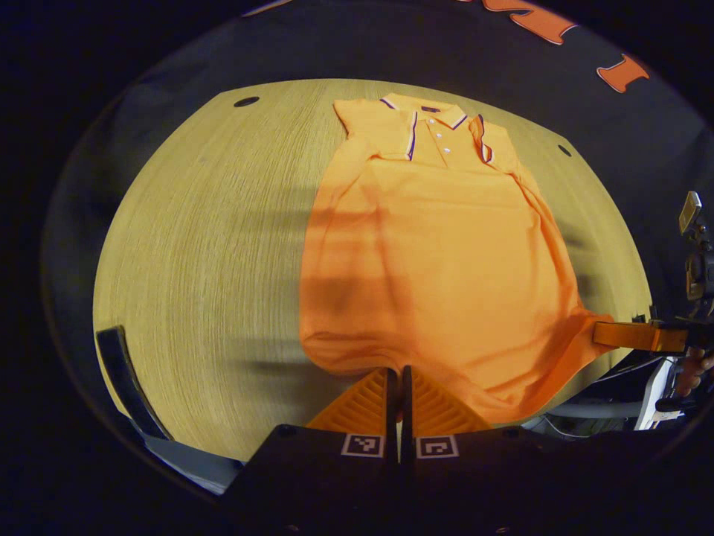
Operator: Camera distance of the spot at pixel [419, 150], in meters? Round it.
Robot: 0.29
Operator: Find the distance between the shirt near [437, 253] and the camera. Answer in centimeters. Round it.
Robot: 22
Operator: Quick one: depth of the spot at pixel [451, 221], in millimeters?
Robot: 239
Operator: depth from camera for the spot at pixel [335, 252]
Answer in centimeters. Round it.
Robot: 22
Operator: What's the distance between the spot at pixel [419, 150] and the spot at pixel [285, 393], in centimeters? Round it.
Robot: 36
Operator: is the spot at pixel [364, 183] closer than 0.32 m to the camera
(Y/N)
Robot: Y.
